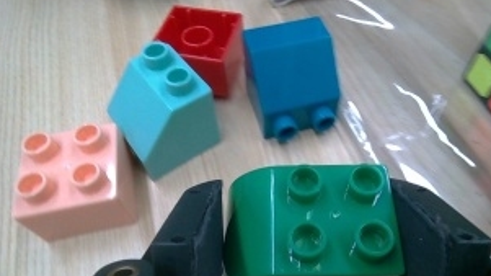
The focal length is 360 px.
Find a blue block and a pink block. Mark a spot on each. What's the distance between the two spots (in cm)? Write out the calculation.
Blue block: at (289, 48), depth: about 12.8 cm
Pink block: at (74, 200), depth: about 11.0 cm
Gap in the image plane: about 8.6 cm
Depth gap = 12.8 - 11.0 = 1.8 cm
Distance = sqrt(gap in the image plane^2 + depth gap^2) = sqrt(8.6^2 + 1.8^2) = 8.8 cm
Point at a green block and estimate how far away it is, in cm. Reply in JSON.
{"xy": [314, 242], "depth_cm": 8.0}
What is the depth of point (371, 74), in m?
0.17
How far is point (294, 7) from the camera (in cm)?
19.1
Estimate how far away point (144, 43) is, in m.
0.18
